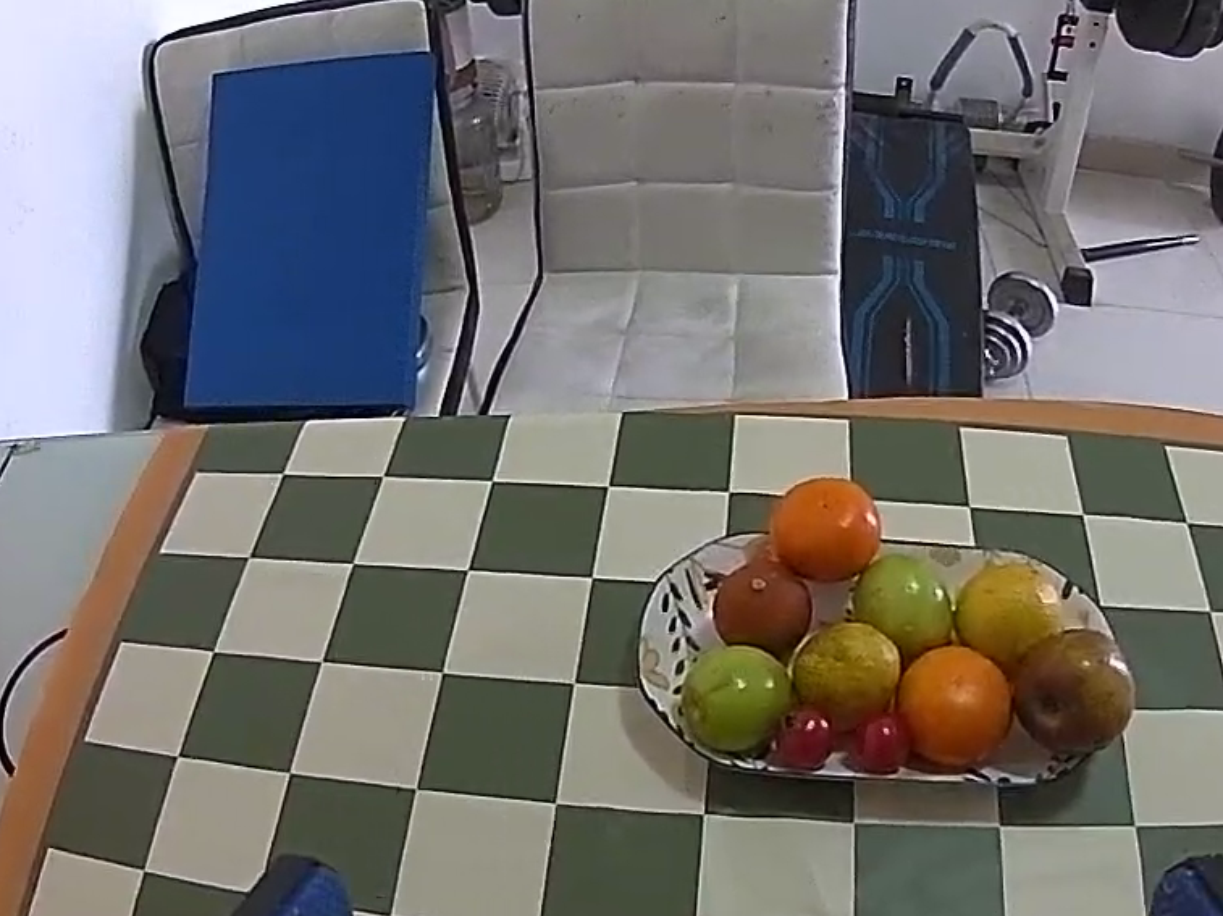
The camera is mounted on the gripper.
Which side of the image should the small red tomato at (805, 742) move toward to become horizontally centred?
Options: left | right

left

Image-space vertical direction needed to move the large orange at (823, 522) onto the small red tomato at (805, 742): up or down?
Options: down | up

down

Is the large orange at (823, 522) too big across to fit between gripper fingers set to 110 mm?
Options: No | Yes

No

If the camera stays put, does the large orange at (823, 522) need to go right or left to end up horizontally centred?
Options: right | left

left

